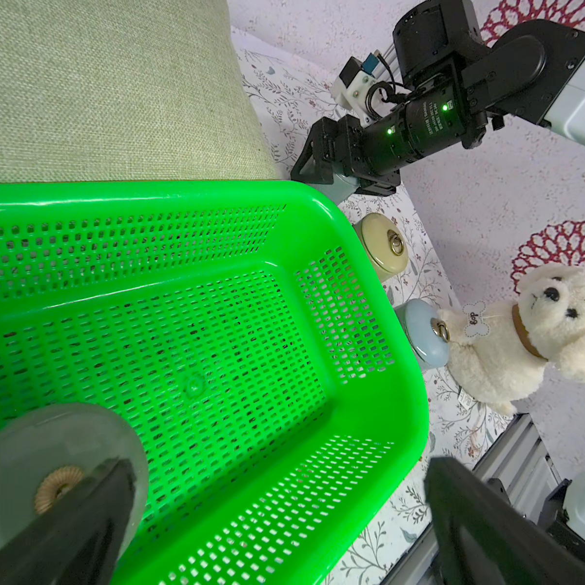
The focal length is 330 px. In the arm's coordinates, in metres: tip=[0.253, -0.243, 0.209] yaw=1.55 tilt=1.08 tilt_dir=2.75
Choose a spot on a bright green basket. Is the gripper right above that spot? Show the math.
Bright green basket: at (147, 196)
Going straight down, the gripper lands at: (135, 477)
Error right in the picture ≈ -0.044 m (measured in the arm's xy plane; from this camera angle, the point appears right of the landing spot)
Error up in the picture ≈ 0.162 m
Picture right, in the arm's axes = (cos(yaw), sin(yaw)) = (cos(1.55), sin(1.55)) = (0.021, 1.000)
Picture up, in the arm's axes = (-sin(yaw), cos(yaw)) = (-1.000, 0.021)
Move = error right × picture right + error up × picture up = -0.044 × (0.021, 1.000) + 0.162 × (-1.000, 0.021) = (-0.163, -0.041) m
New position = tip + move = (0.253, -0.243) + (-0.163, -0.041) = (0.090, -0.284) m
Length of the move = √((-0.163)² + (-0.041)²) = 0.168 m
Lined up (within 0.02 m)? 0.168 ≥ 0.02, so no
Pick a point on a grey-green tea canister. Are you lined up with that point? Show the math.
Grey-green tea canister: at (9, 465)
Going straight down, the gripper lands at: (135, 477)
Error right in the picture ≈ -0.071 m
Error up in the picture ≈ 0.005 m
Picture right, in the arm's axes = (cos(yaw), sin(yaw)) = (cos(1.55), sin(1.55)) = (0.021, 1.000)
Picture up, in the arm's axes = (-sin(yaw), cos(yaw)) = (-1.000, 0.021)
Move = error right × picture right + error up × picture up = -0.071 × (0.021, 1.000) + 0.005 × (-1.000, 0.021) = (-0.006, -0.071) m
New position = tip + move = (0.253, -0.243) + (-0.006, -0.071) = (0.247, -0.314) m
Length of the move = √((-0.006)² + (-0.071)²) = 0.071 m
Lined up (within 0.02 m)? 0.071 ≥ 0.02, so no
